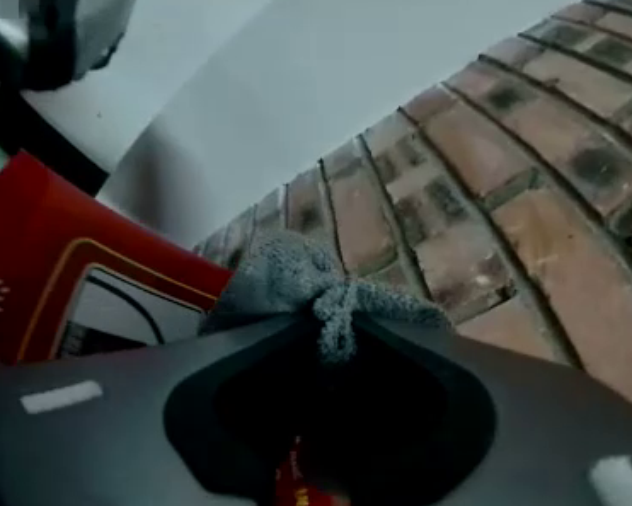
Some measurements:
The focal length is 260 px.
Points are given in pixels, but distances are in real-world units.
point (322, 103) to point (293, 222) dist: 0.154 metres
point (285, 287) z distance from camera: 0.119 metres
point (293, 222)/point (172, 207) closer to camera: Point (293, 222)
point (232, 40) depth: 0.267 metres
